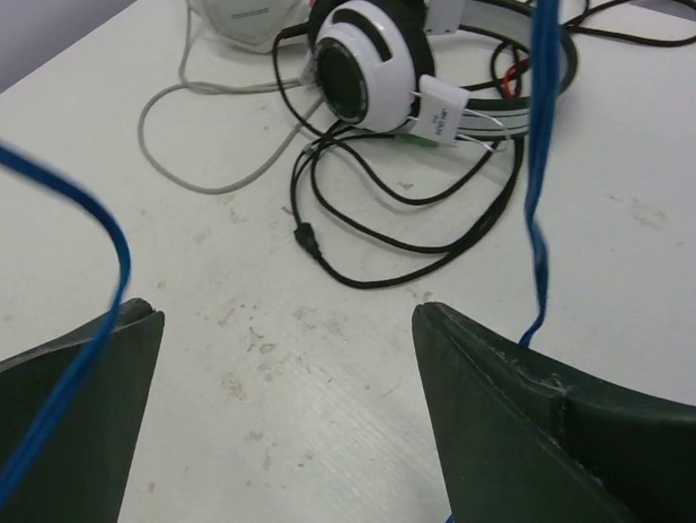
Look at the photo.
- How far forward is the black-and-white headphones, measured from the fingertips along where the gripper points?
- Roughly 24.8 centimetres
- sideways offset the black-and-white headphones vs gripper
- 5.7 centimetres to the right
